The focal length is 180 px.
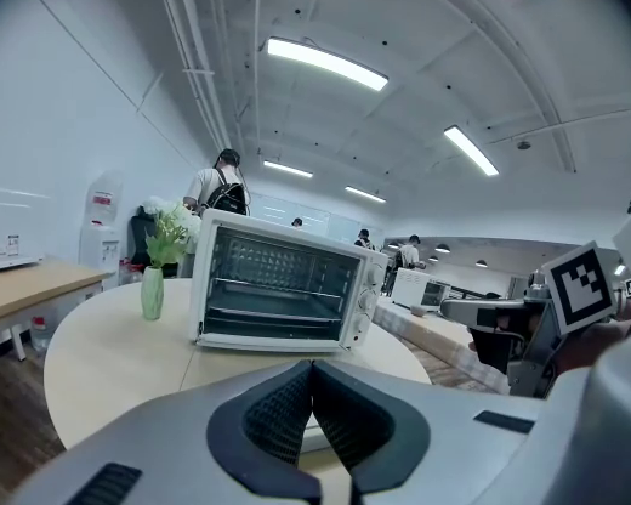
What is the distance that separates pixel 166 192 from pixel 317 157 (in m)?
4.667

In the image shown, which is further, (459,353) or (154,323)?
(459,353)

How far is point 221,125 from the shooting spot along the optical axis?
310.3 centimetres

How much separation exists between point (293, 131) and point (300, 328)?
5.716 meters

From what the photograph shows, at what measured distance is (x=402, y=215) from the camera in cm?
661.9

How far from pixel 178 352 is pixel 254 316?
181 mm

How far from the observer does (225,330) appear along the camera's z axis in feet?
1.123

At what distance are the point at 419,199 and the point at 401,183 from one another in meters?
0.870

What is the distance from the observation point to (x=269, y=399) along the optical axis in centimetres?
6.2

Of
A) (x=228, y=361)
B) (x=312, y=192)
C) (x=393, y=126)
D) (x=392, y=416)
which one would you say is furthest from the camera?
(x=312, y=192)

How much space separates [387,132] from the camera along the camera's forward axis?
409.2 centimetres

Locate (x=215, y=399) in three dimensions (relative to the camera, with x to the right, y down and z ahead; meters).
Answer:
(-0.041, 0.059, 0.054)

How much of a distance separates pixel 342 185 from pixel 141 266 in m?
6.340

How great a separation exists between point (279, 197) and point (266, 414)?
21.180 feet

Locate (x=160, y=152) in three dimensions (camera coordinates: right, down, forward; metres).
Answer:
(-2.419, -1.662, 2.234)

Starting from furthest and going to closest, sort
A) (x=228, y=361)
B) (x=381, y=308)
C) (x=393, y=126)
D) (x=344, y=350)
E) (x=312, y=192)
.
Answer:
(x=312, y=192) > (x=393, y=126) > (x=381, y=308) > (x=344, y=350) > (x=228, y=361)

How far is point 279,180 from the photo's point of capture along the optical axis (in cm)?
608.1

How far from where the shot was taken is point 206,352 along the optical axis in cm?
32.0

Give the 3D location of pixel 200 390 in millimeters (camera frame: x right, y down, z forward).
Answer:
(-51, 59, 59)

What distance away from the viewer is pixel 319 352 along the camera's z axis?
0.429 m

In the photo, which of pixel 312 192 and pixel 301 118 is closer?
pixel 301 118

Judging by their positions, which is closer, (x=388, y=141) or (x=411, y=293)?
(x=411, y=293)

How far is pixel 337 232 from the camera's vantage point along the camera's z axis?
6.612 meters
